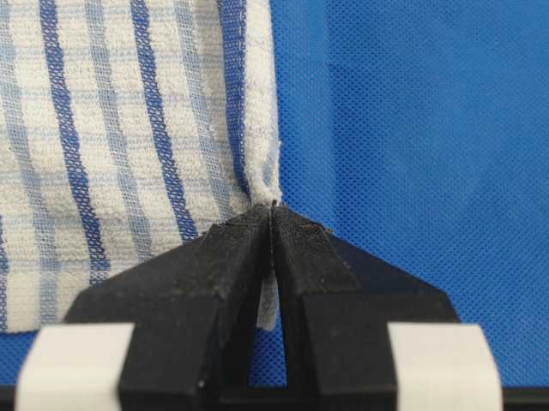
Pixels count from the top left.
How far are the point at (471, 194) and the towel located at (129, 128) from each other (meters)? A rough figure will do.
0.11 m.
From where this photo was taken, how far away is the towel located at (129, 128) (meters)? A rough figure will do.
0.16 m.
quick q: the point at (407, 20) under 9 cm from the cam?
No.
